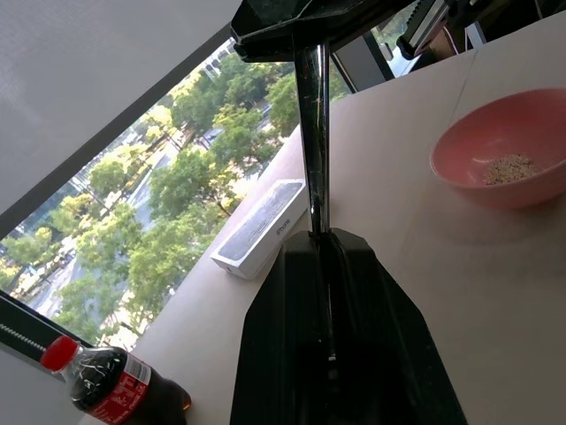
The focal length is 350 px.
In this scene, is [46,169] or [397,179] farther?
[46,169]

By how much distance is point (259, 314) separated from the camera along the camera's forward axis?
2.73 inches

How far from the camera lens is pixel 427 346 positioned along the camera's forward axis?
0.200ft

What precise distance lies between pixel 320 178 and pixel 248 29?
44 mm

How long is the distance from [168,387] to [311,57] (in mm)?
364

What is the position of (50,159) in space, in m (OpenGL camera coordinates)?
(-0.487, 0.112, -0.707)

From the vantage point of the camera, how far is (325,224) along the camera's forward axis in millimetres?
90

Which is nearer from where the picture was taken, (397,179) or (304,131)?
(304,131)

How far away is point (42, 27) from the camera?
697 mm

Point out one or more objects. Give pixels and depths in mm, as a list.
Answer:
- cola bottle (110,393): 312 mm

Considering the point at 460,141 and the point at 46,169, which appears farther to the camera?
the point at 46,169

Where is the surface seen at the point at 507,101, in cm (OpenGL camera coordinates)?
(21.0, 10.8, -33.2)

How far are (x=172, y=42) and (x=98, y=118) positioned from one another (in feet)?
0.942

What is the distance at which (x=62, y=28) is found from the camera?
723 millimetres

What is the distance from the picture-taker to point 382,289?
69 millimetres

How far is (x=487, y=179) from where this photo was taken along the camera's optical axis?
308mm

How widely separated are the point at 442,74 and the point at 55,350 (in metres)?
0.574

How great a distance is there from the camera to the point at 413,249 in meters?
0.314
